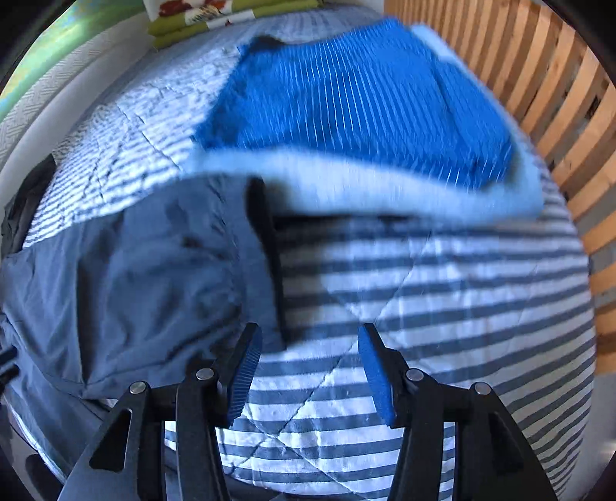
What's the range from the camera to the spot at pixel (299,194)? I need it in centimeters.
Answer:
14.5 centimeters
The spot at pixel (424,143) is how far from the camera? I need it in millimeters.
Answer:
115 millimeters
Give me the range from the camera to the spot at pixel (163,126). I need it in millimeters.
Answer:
261 millimeters
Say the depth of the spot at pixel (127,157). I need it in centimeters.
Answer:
24.7 centimeters
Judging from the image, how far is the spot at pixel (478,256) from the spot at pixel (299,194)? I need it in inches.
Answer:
5.8 inches
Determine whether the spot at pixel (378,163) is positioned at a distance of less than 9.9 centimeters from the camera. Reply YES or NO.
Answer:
NO
